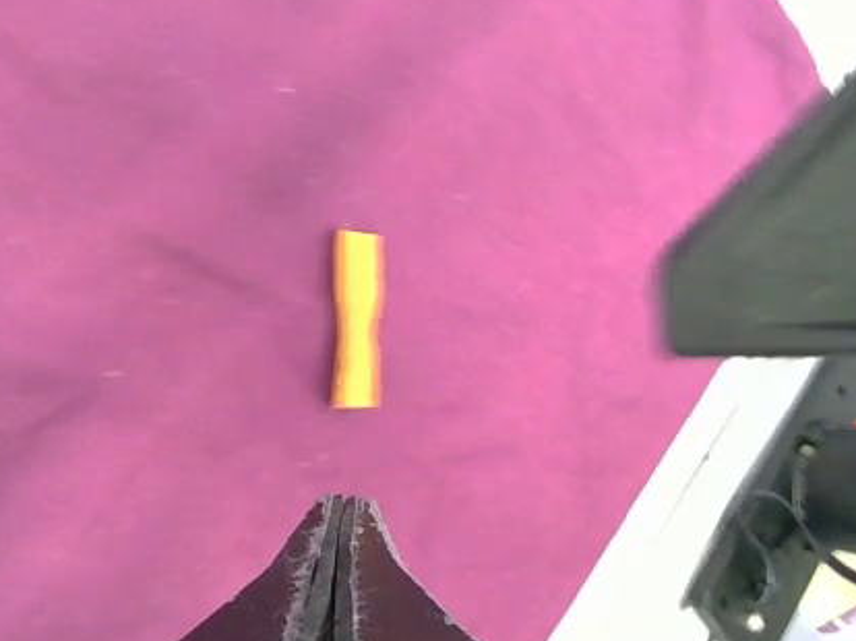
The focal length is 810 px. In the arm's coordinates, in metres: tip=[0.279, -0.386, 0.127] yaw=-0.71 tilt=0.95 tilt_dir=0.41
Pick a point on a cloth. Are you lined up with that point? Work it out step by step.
Cloth: pixel (54, 125)
Spot straight below the gripper: (170, 449)
Offset right in the image ≈ -0.033 m
Offset up in the image ≈ 0.092 m
Image right, in the arm's axes = (cos(yaw), sin(yaw)) = (cos(-0.71), sin(-0.71)) = (0.758, -0.652)
Image up, in the arm's axes = (-sin(yaw), cos(yaw)) = (0.652, 0.758)
Move = offset right × image right + offset up × image up = -0.033 × (0.758, -0.652) + 0.092 × (0.652, 0.758) = (0.035, 0.091) m
New position = tip + move = (0.279, -0.386) + (0.035, 0.091) = (0.314, -0.295) m
Distance to move = √(0.035² + 0.091²) = 0.097 m
Lined up (within 0.02 m)? 0.097 ≥ 0.02, so no
